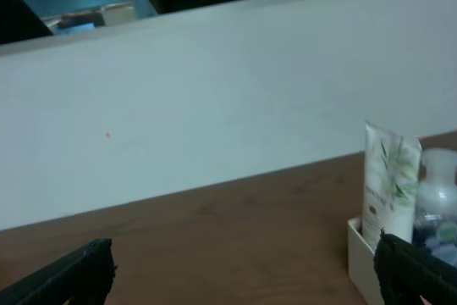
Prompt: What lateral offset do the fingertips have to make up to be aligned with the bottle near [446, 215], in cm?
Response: It's 22.2 cm right.

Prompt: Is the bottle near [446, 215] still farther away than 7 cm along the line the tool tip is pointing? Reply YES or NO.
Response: YES

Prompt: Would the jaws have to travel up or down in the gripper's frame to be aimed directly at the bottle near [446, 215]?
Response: Go down.

